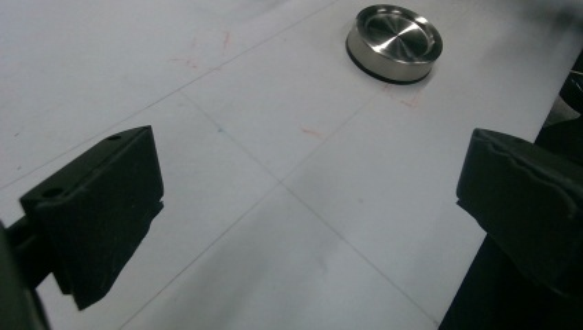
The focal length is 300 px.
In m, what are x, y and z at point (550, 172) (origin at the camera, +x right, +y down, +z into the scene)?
(0.054, 0.002, 0.061)

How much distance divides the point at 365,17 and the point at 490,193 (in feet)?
0.662

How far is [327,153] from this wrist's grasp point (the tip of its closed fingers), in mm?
82

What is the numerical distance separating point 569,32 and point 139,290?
0.449 meters

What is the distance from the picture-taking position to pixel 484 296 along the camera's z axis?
15.8 centimetres

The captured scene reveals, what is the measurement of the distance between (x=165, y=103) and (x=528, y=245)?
0.188 meters

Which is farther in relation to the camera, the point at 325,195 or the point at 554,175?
the point at 325,195

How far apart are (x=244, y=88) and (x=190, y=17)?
0.084 meters

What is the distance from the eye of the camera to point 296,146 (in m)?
0.186

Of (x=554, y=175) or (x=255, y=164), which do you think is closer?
(x=554, y=175)

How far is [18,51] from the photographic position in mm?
189

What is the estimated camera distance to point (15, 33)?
0.196 metres

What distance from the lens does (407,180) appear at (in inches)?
7.37

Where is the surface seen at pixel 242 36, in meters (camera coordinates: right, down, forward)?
(-0.038, -0.100, 0.230)

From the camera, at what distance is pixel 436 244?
6.64 inches

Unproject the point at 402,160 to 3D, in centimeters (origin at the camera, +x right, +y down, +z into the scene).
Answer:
(7.2, -0.3, 19.4)

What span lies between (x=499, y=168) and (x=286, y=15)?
0.227 m

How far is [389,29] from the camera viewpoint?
0.233m

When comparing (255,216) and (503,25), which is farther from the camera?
(503,25)

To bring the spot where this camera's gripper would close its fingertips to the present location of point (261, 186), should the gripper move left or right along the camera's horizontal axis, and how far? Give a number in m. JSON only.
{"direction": "left", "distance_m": 0.021}

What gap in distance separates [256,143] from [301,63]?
8.1 centimetres

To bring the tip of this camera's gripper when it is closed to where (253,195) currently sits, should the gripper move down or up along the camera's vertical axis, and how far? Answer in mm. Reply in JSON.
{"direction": "down", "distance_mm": 22}

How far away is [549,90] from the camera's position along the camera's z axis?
0.259 m

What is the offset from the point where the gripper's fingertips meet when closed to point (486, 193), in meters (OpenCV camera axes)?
(0.046, 0.012, -0.031)

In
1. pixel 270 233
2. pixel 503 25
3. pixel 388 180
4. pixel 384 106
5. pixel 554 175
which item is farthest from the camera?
pixel 503 25

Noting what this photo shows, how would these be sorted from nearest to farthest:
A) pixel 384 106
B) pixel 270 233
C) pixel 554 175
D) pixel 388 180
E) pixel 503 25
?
pixel 554 175, pixel 270 233, pixel 388 180, pixel 384 106, pixel 503 25

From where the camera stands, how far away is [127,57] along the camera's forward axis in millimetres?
201
